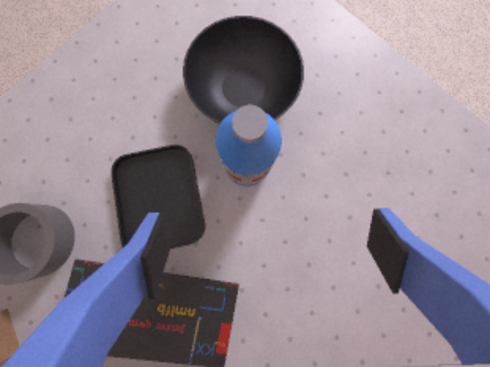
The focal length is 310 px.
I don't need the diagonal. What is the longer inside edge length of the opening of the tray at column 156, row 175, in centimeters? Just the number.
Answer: 13.6
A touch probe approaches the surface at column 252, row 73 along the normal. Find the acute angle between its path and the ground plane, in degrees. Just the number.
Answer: 87
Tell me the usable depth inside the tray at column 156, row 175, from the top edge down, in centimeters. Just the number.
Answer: 1.5
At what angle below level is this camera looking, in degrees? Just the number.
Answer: 84
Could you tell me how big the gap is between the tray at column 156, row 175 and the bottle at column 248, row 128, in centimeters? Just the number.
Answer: 4.2
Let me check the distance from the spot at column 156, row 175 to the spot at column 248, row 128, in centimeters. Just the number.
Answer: 23.5
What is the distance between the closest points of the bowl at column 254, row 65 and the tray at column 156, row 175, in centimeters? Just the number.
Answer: 5.6
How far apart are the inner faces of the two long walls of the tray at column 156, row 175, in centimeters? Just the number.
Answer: 10.8
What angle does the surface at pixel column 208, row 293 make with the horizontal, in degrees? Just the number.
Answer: 11
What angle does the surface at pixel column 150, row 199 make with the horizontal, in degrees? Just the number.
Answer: 0
